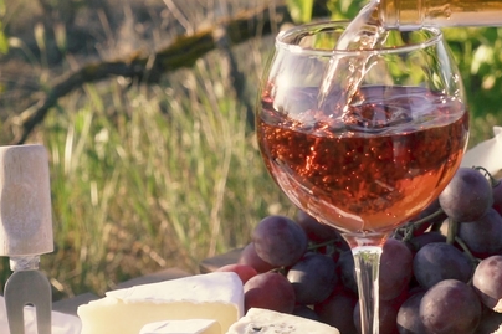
(1) What is the distance between the point at <6, 210> and the red grape at <440, 265>, measured point to point?
A. 18.9 centimeters
B. 5.7 centimeters
C. 3.1 centimeters
D. 10.4 centimeters
Solution: A. 18.9 centimeters
(2) How far apart are the point at <318, 139> and the point at <460, 216> in real space, point to point?
A. 1.1 centimeters
B. 2.4 centimeters
C. 5.1 centimeters
D. 11.1 centimeters
Solution: D. 11.1 centimeters
(3) Estimate the camera's range to the red grape at <440, 265>.
A. 32.4 centimeters
B. 16.7 centimeters
C. 122.5 centimeters
D. 63.0 centimeters
Solution: D. 63.0 centimeters
(4) Guess how far the point at <460, 216> is from the lens.
A. 19.9 centimeters
B. 35.9 centimeters
C. 64.7 centimeters
D. 11.1 centimeters
Solution: C. 64.7 centimeters
(5) Checking: how far is the point at <332, 127> from my camera right now?
A. 35.5 centimeters
B. 56.5 centimeters
Solution: B. 56.5 centimeters
